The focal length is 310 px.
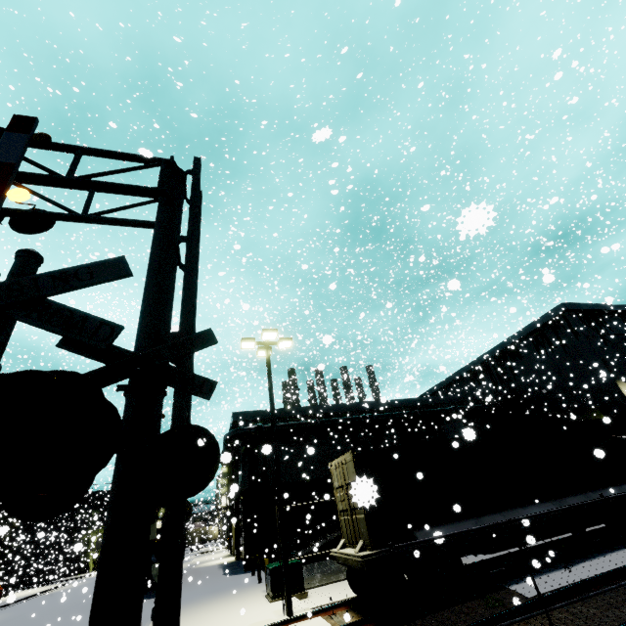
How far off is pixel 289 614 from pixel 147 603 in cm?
1415

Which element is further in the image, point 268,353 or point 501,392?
point 501,392

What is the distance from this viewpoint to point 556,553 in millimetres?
11453

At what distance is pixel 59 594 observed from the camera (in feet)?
102

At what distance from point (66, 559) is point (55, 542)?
3370 millimetres

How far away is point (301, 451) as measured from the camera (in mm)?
26750

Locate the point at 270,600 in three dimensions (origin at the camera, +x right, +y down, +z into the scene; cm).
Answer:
(-164, 1109, 1209)

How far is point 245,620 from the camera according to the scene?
33.8ft

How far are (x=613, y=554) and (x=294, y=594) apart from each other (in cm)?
1113

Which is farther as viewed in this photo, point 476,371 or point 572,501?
point 476,371

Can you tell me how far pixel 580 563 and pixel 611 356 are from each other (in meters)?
27.3

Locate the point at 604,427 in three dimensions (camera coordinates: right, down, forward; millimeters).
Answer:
(12425, 4891, 13320)

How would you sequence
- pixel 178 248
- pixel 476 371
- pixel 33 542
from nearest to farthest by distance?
pixel 178 248
pixel 476 371
pixel 33 542

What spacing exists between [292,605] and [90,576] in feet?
187

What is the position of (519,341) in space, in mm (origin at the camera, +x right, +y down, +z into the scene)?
(23030, 3212, 34844)

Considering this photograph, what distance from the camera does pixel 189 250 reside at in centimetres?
500

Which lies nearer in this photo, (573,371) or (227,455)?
(227,455)

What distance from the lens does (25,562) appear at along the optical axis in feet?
164

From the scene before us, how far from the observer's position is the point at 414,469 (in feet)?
33.9

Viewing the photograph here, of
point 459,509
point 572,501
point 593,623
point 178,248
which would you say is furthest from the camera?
point 572,501

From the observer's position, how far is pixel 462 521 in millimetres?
9719

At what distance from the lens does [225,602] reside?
13461 mm

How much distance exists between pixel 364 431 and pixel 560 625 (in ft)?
76.0
